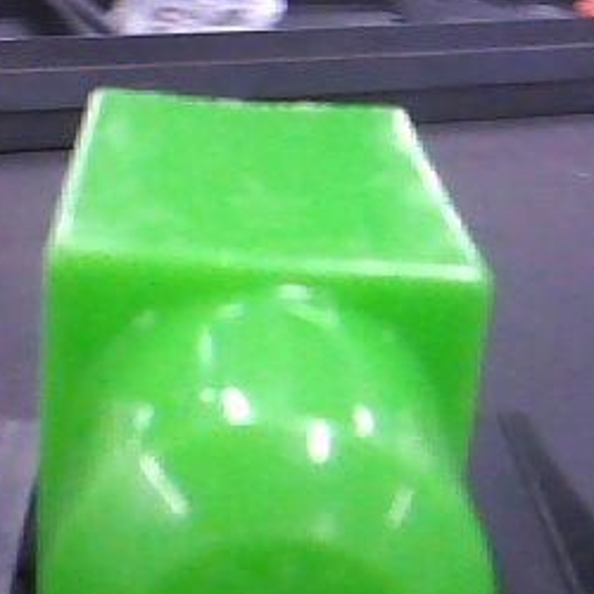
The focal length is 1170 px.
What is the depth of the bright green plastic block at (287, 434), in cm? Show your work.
True size ~ 3.4 cm
Opposite edges: (41, 434), (474, 434)
Size in pixels = 474 - 41 = 433 px
Distance from the camera = focal length * true size / size in pixels = 1170 * 3.4 / 433 = 9.2 cm
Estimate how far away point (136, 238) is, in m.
0.097
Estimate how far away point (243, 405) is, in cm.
8.4
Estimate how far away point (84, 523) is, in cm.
8.4
